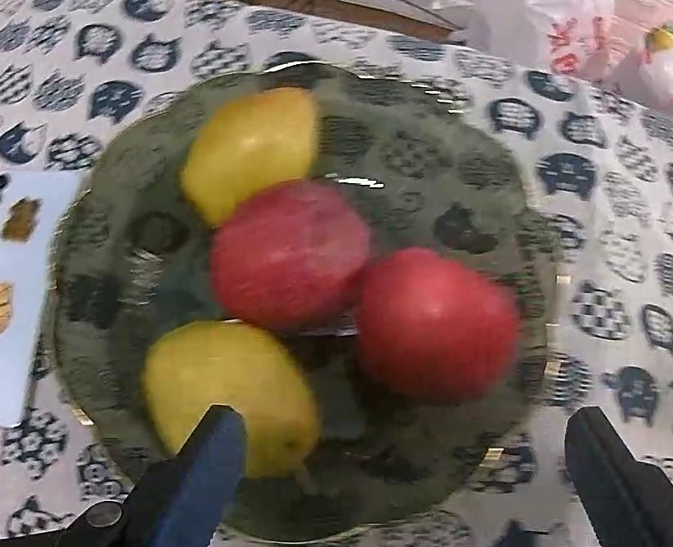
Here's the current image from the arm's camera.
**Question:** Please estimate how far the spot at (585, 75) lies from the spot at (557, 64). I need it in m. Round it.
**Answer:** around 0.08 m

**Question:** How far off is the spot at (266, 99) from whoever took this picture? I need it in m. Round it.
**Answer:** around 0.25 m

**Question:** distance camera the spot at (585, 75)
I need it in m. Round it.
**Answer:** around 0.72 m

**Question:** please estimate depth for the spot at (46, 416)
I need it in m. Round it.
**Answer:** around 0.23 m

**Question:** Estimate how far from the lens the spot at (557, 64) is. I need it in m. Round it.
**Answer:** around 0.67 m

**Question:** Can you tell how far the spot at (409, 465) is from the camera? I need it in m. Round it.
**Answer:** around 0.23 m

